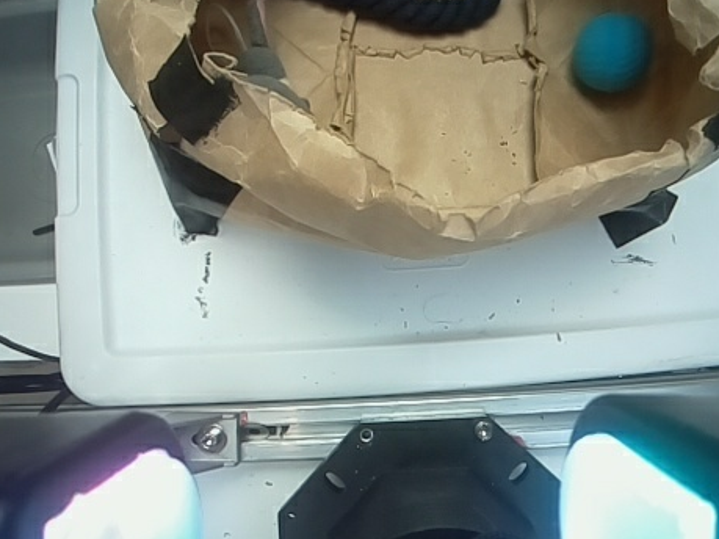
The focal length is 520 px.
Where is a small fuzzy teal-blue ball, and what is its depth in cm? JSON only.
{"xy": [613, 50], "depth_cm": 24.9}
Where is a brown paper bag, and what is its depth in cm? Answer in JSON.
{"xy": [433, 146], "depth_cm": 28.7}
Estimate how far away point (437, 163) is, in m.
0.29
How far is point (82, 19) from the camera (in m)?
0.30
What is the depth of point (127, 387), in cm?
28.2
